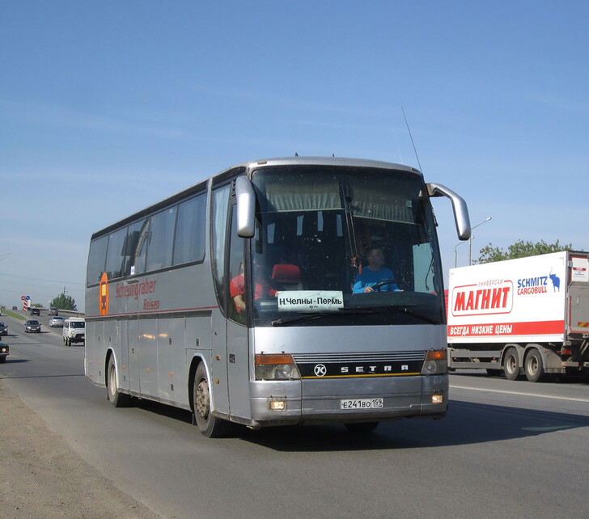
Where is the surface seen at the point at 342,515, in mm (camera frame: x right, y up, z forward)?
(369, -1962, 6137)

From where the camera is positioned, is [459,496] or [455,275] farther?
[455,275]

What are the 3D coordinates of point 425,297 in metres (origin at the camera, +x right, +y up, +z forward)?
(1.50, -0.43, 9.16)

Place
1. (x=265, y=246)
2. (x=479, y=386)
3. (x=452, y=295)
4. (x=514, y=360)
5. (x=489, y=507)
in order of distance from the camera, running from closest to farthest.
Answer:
(x=489, y=507) < (x=265, y=246) < (x=479, y=386) < (x=514, y=360) < (x=452, y=295)

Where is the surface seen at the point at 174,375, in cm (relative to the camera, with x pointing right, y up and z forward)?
(-178, -172, 1184)

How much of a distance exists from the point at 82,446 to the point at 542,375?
671 inches

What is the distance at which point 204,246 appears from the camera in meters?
10.6

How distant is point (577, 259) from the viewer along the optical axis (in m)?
22.8

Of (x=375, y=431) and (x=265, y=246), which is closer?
(x=265, y=246)

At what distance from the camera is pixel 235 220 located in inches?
374

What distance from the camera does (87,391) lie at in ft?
63.9

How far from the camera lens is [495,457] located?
862 cm

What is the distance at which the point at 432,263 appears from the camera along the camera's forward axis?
367 inches

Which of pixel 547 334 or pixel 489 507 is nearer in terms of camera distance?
pixel 489 507

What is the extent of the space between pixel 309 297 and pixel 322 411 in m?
1.24

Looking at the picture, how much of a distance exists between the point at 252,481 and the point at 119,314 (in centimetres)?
812

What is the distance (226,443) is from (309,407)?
194 cm

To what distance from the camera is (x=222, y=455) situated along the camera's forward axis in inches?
359

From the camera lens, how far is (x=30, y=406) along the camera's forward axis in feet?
50.9

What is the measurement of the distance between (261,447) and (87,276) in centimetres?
994

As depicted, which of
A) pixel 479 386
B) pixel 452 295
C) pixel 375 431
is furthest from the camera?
pixel 452 295

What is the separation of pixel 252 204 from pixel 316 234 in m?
0.85

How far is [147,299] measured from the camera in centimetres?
1321
